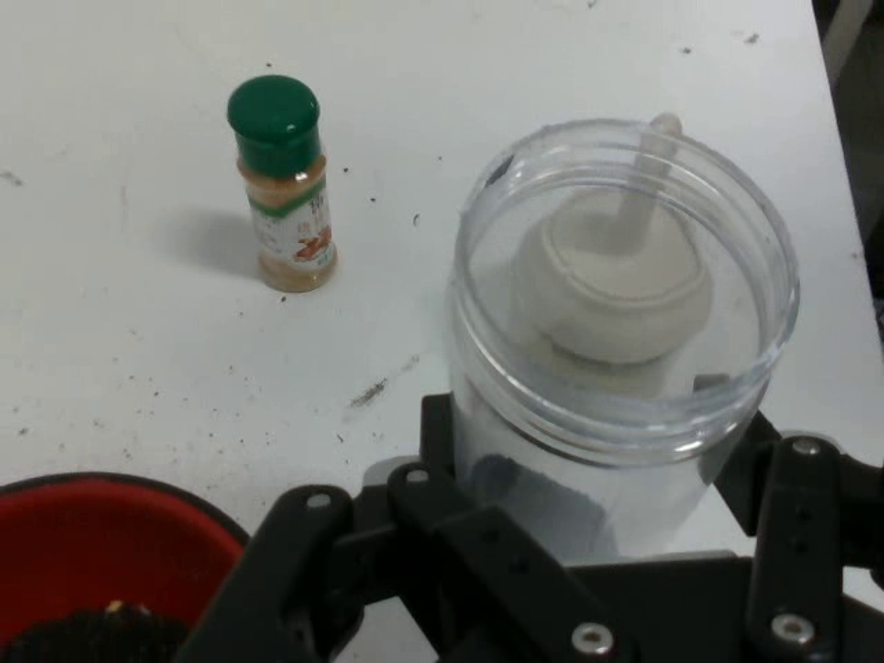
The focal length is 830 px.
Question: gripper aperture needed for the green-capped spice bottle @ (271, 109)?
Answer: 0.033 m

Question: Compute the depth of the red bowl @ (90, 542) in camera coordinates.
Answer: 0.293 m

